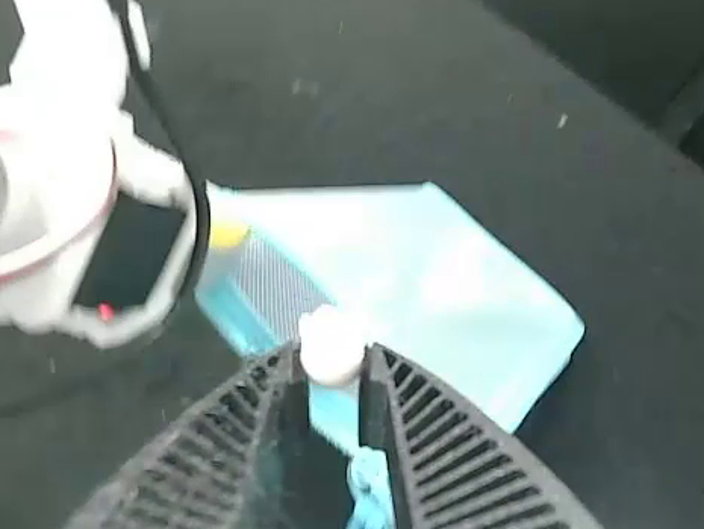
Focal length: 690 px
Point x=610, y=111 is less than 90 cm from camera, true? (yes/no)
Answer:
yes
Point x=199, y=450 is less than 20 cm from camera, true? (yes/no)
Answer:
yes
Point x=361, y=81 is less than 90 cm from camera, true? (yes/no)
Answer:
yes
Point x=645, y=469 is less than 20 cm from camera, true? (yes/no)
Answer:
no
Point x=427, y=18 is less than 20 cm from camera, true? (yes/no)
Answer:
no
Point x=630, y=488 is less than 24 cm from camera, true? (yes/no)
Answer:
no
